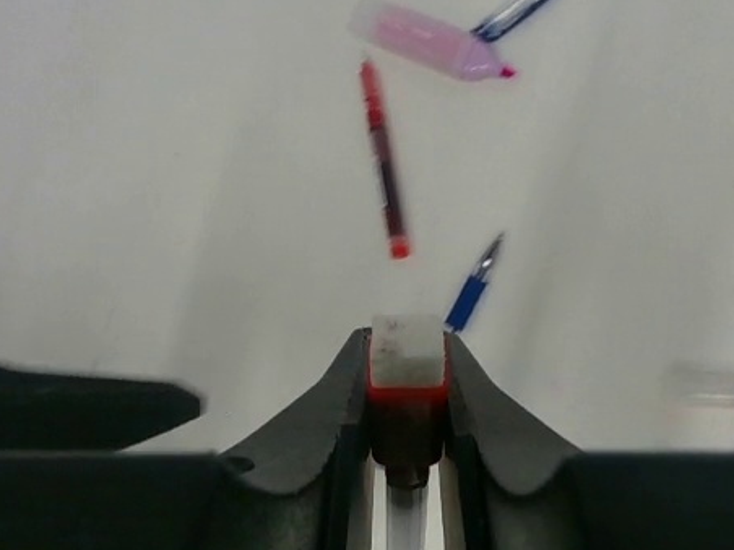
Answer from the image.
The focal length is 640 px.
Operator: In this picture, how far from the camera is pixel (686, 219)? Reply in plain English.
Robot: Approximately 0.283 meters.
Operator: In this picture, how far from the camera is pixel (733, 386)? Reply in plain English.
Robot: Approximately 0.269 meters.
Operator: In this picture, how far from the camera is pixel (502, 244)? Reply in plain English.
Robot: Approximately 0.322 meters.
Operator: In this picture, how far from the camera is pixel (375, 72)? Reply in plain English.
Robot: Approximately 0.363 meters.
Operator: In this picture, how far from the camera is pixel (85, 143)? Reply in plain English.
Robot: Approximately 0.467 meters.
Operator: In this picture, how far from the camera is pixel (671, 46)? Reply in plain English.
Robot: Approximately 0.291 meters.
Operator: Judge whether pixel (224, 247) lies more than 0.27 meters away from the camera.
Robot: yes
